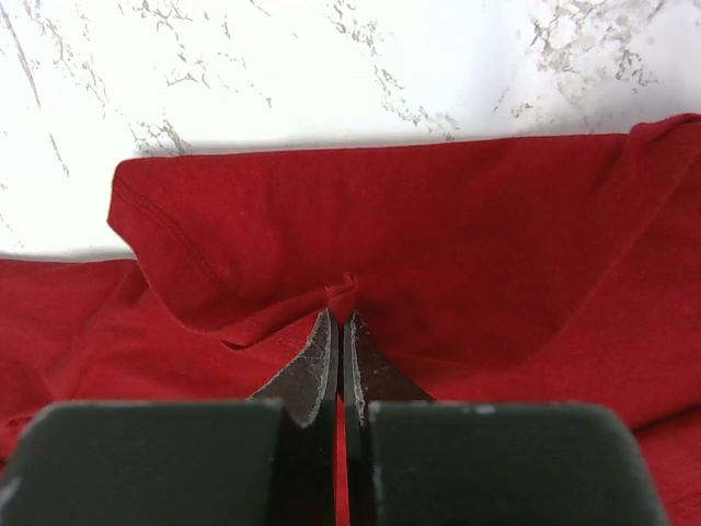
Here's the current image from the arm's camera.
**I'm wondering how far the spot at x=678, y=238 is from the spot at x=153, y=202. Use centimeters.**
21.1 cm

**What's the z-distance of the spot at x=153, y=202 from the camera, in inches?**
7.8 in

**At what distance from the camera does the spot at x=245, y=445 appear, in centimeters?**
3.2 cm

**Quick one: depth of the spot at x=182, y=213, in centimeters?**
19.6 cm

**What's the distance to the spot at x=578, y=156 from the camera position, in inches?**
5.7 in

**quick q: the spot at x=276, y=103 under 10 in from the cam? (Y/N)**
Y

